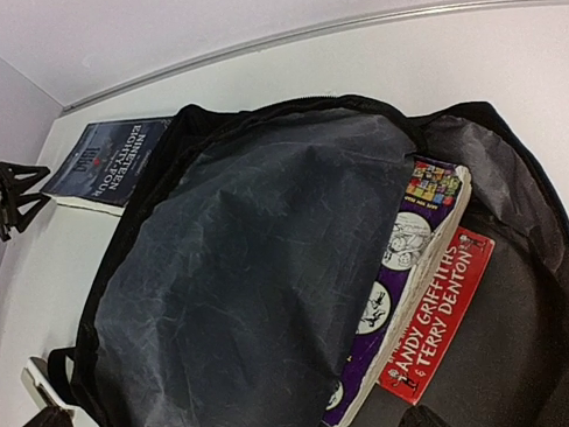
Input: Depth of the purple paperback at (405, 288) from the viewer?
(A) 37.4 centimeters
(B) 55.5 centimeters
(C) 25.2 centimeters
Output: C
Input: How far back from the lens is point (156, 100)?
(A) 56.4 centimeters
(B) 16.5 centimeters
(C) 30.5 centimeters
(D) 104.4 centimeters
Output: A
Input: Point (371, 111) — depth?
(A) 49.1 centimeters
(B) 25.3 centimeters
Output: B
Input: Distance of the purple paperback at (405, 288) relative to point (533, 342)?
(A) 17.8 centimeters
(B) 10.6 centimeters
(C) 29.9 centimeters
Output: B
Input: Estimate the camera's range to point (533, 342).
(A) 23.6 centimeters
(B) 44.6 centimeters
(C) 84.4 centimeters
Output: A
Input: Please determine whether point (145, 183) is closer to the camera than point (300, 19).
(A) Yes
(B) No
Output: A
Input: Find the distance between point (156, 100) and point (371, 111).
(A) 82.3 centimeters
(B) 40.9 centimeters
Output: B
